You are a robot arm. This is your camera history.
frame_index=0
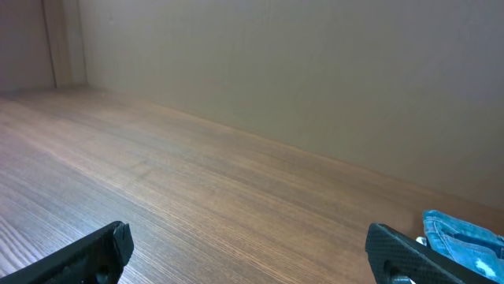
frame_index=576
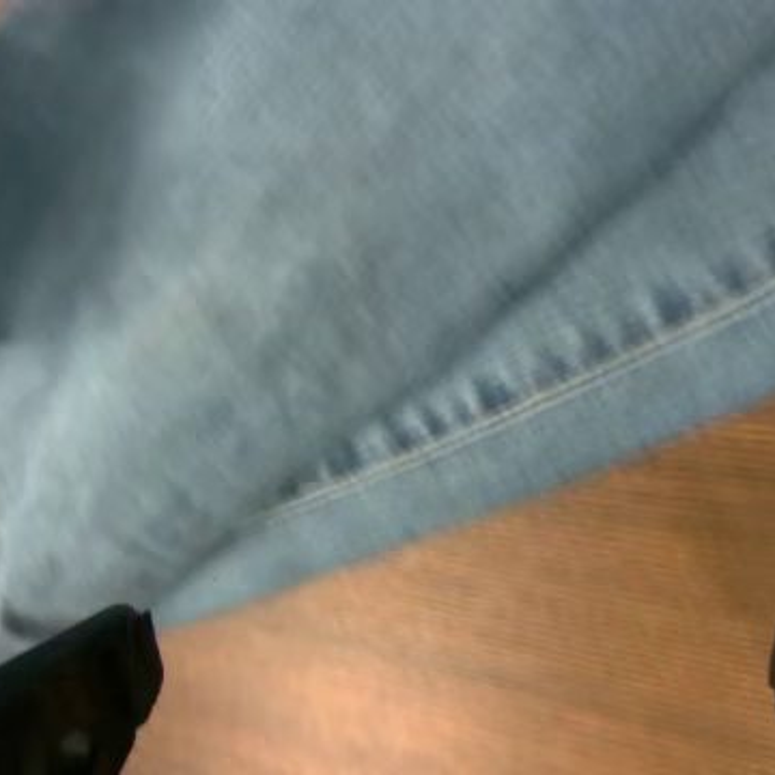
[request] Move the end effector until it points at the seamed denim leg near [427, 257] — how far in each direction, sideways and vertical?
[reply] 0.9 cm left, 3.1 cm up
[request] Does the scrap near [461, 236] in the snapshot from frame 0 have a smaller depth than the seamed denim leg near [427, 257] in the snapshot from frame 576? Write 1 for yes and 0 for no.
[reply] 0
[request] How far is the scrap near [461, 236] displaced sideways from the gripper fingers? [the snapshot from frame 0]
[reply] 29.7 cm right
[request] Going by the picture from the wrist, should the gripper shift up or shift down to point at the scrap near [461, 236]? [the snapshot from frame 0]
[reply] down
